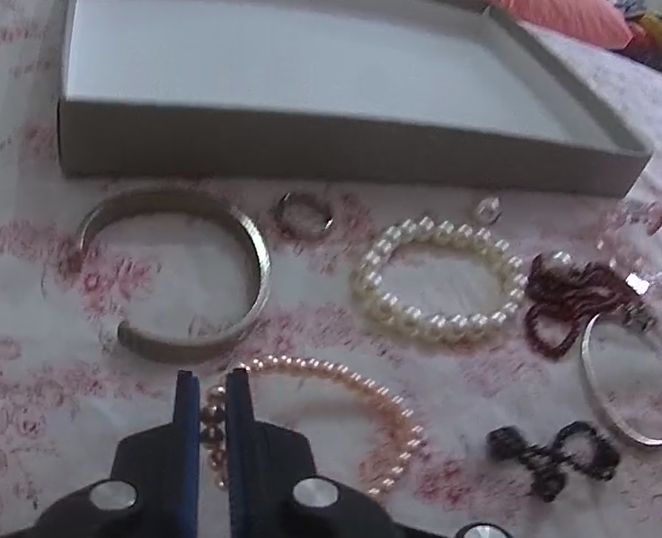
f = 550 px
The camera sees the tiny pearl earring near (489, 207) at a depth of 24.7 cm.
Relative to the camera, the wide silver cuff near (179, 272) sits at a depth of 17.8 cm.
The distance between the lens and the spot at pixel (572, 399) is 19.7 cm.
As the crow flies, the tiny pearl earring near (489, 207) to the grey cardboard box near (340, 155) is 7.6 cm.
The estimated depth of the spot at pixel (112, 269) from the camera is 17.0 cm.
